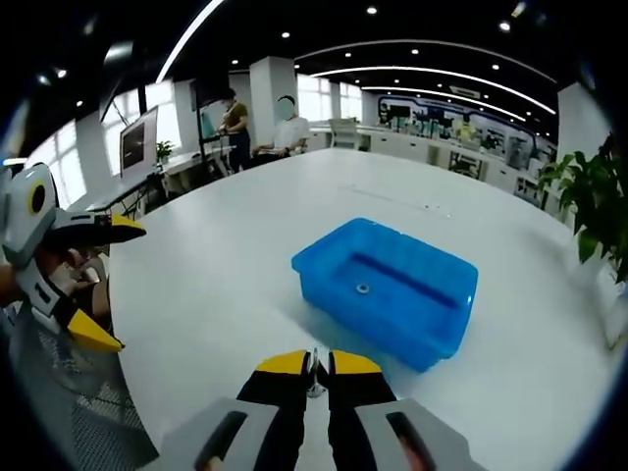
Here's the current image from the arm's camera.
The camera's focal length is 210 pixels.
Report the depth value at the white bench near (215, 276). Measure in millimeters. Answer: 264mm
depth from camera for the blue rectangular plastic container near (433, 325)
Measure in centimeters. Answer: 18.3cm
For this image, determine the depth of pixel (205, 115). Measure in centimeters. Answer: 123.6cm
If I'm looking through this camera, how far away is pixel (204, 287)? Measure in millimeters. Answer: 245mm
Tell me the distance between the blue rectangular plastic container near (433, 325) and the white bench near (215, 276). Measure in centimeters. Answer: 27.8cm
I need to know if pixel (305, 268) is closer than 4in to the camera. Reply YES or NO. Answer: NO
